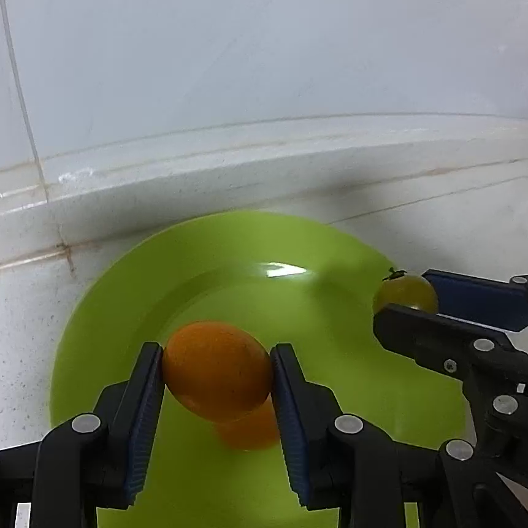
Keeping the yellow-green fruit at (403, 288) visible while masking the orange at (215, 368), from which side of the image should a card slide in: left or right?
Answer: left
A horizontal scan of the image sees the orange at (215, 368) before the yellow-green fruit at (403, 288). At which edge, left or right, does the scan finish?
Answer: right
